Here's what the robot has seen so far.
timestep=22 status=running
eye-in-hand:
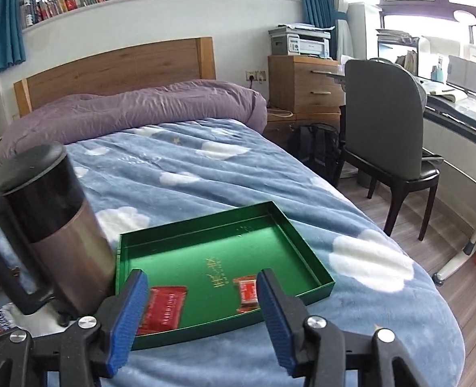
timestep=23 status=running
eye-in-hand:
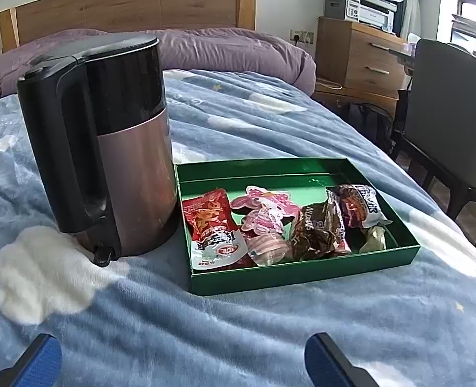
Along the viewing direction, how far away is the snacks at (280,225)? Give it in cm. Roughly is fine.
38
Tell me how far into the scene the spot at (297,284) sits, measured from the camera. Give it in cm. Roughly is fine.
31
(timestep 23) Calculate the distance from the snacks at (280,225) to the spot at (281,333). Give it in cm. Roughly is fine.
15
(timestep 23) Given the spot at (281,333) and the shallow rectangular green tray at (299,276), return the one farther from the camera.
shallow rectangular green tray at (299,276)
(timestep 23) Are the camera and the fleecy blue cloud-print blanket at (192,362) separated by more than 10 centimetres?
Yes
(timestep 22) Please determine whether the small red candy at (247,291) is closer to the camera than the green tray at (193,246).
Yes
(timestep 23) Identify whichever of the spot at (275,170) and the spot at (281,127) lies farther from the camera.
spot at (281,127)
